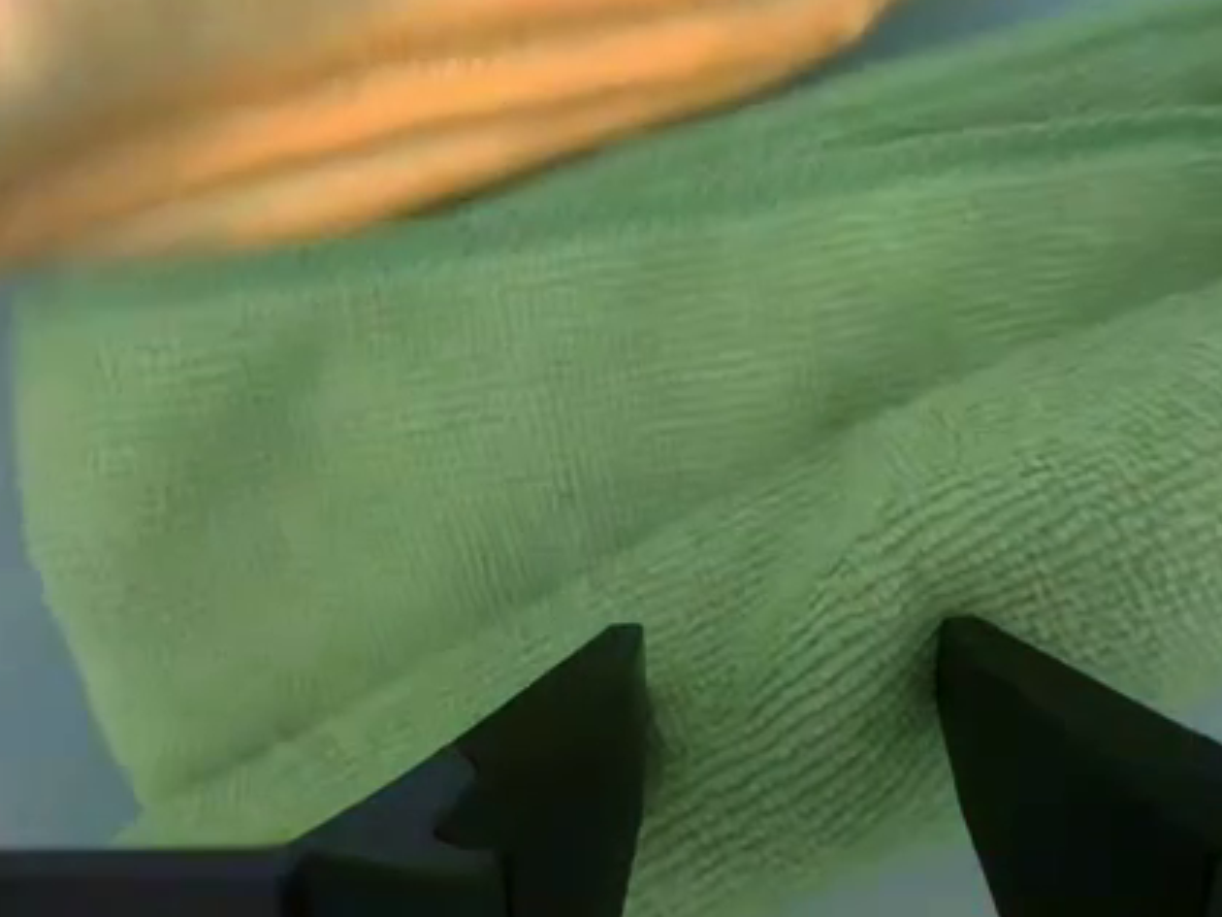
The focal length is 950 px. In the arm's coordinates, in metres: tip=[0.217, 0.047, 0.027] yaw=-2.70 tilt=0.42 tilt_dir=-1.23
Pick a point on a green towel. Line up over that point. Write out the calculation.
Green towel: pixel (635, 429)
Spot straight below the gripper: (788, 662)
Gap right in the image ≈ -0.019 m
Gap up in the image ≈ 0.031 m
Image right, in the arm's axes = (cos(yaw), sin(yaw)) = (cos(-2.70), sin(-2.70)) = (-0.904, -0.427)
Image up, in the arm's axes = (-sin(yaw), cos(yaw)) = (0.427, -0.904)
Move = gap right × image right + gap up × image up = -0.019 × (-0.904, -0.427) + 0.031 × (0.427, -0.904) = (0.030, -0.020) m
New position = tip + move = (0.217, 0.047) + (0.030, -0.020) = (0.247, 0.027) m
Length of the move = √(0.030² + (-0.020)²) = 0.036 m
Lined up before the move (within 0.02 m)? 0.036 ≥ 0.02, so no
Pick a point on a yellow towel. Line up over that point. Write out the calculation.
Yellow towel: pixel (286, 82)
Spot straight below the gripper: (788, 662)
Gap right in the image ≈ -0.062 m
Gap up in the image ≈ 0.072 m
Image right, in the arm's axes = (cos(yaw), sin(yaw)) = (cos(-2.70), sin(-2.70)) = (-0.904, -0.427)
Image up, in the arm's axes = (-sin(yaw), cos(yaw)) = (0.427, -0.904)
Move = gap right × image right + gap up × image up = -0.062 × (-0.904, -0.427) + 0.072 × (0.427, -0.904) = (0.087, -0.039) m
New position = tip + move = (0.217, 0.047) + (0.087, -0.039) = (0.304, 0.008) m
Length of the move = √(0.087² + (-0.039)²) = 0.095 m
Lined up before the move (within 0.02 m)? 0.095 ≥ 0.02, so no
